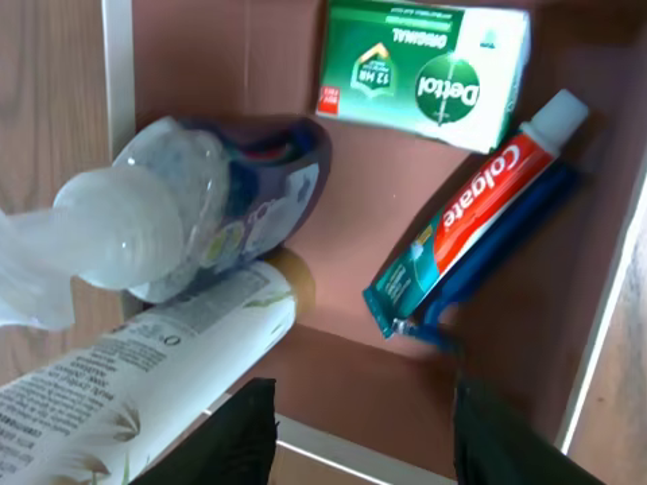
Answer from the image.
Q: How far do the fingertips need to slide left or right to match up with the white tube? [millimeters] Roughly is fine. Leave out the unit. Use signs: + is right.
A: -82
Q: Moving forward 12 millimetres along where it's aimed, does the hand stay short of the white tube? Yes or no?
A: Yes.
Q: Using the camera on the wrist, should the hand be nudged up or down to point right at the white tube?
A: down
